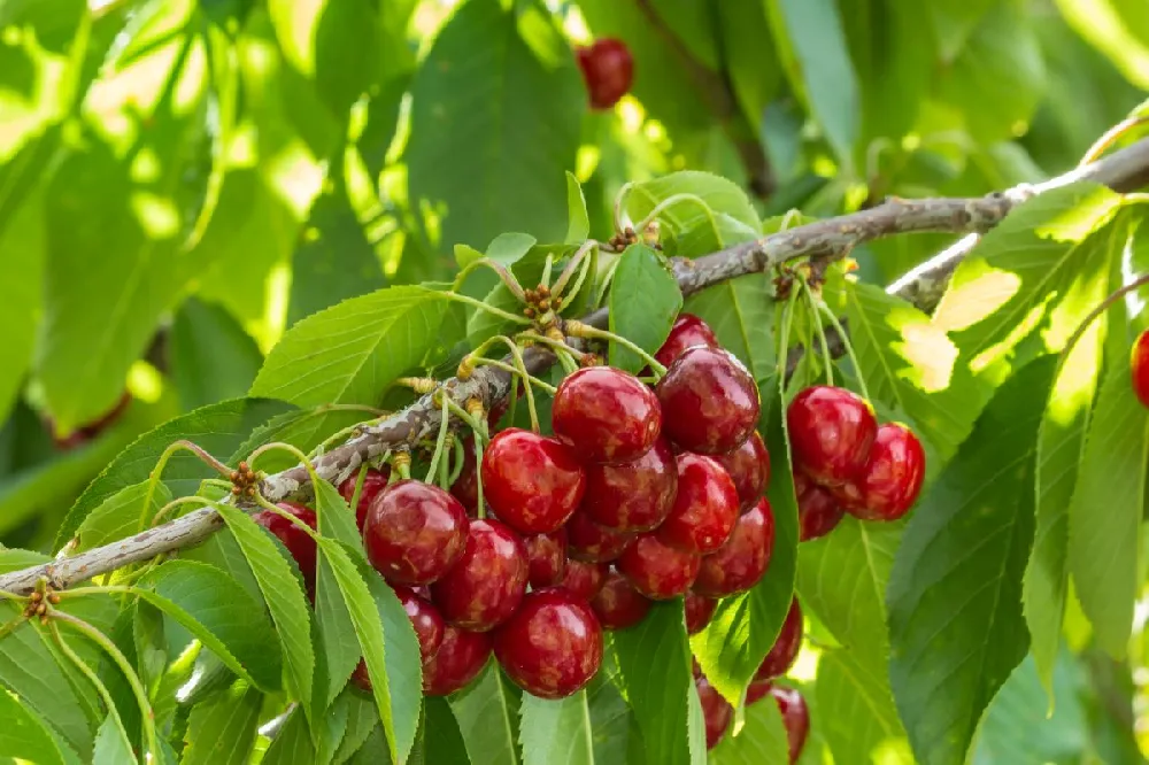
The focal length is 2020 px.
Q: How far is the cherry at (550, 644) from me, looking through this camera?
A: 46.1 centimeters.
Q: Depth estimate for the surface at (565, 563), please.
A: 48.6 centimeters.
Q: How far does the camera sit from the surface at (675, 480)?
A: 46.9 centimeters.
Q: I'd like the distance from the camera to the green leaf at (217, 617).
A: 44.7 centimeters.
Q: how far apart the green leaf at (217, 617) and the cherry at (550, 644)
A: 7.5 centimeters.
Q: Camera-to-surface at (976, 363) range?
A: 55.0 centimeters.
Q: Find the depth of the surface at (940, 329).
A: 54.3 centimeters.
